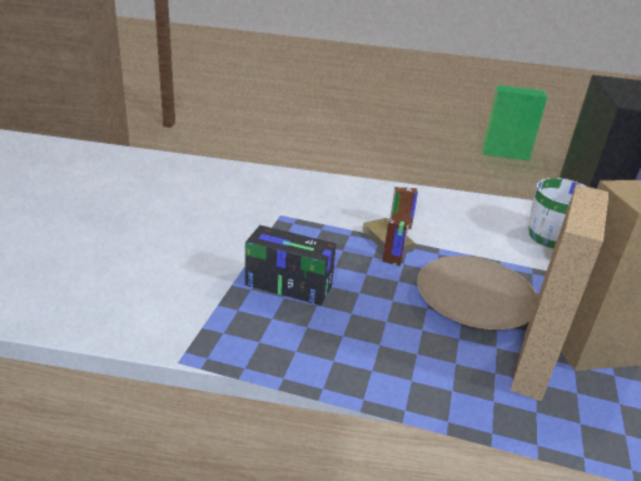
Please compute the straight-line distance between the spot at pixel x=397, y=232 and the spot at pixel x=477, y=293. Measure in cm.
About 13.0 cm.
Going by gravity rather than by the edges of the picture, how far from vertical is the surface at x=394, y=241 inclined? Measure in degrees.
About 0°.
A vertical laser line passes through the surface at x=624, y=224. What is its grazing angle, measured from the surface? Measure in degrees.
About 0°.
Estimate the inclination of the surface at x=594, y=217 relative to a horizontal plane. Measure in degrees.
About 0°.
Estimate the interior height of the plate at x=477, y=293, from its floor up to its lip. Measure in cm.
About 1.4 cm.
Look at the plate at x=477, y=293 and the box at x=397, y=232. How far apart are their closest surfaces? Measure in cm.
About 3.5 cm.
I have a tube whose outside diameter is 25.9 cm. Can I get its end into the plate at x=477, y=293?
No.
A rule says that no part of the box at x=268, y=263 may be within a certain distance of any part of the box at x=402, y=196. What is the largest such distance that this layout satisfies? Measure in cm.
About 17.9 cm.
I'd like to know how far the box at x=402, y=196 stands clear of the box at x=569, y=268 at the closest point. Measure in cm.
About 25.0 cm.
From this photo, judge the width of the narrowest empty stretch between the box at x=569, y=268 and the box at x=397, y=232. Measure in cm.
About 18.6 cm.
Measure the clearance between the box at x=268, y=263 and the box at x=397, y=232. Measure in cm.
About 9.4 cm.
